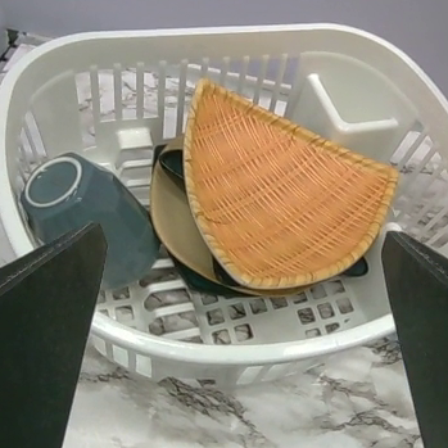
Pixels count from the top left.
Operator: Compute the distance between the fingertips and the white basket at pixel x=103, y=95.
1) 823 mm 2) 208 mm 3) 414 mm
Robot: 3) 414 mm
